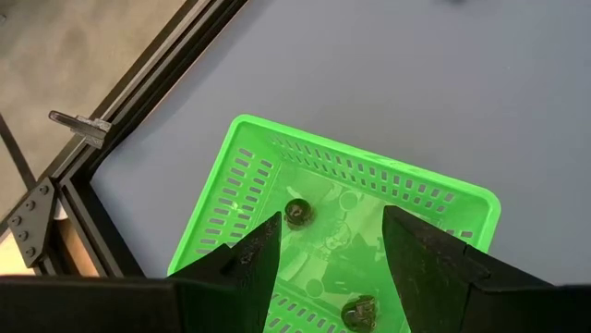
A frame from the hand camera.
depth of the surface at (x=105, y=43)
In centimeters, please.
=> 153.3 centimeters
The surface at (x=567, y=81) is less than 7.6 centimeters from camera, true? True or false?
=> False
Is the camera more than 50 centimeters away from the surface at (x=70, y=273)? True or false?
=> False
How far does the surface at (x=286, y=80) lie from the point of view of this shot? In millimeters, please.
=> 252 millimeters
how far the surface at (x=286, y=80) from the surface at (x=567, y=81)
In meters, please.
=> 0.192 meters
